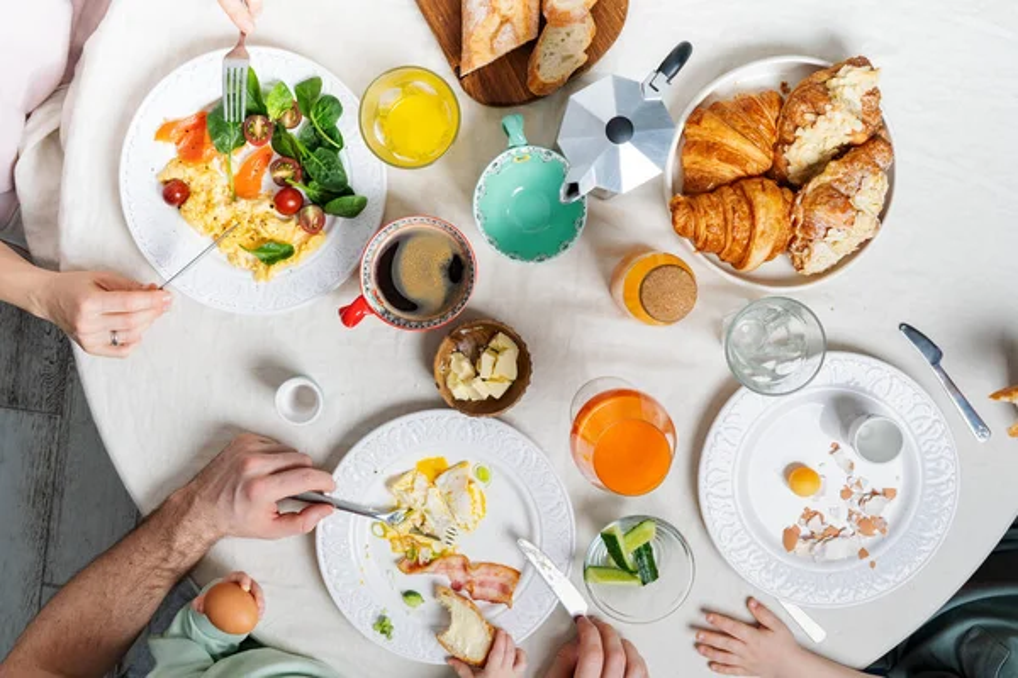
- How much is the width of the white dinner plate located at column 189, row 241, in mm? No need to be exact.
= 258
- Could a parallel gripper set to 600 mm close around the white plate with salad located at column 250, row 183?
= Yes.
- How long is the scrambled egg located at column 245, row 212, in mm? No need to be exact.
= 161
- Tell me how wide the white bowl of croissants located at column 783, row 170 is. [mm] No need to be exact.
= 215
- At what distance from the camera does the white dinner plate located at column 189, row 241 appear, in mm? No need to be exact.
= 1180
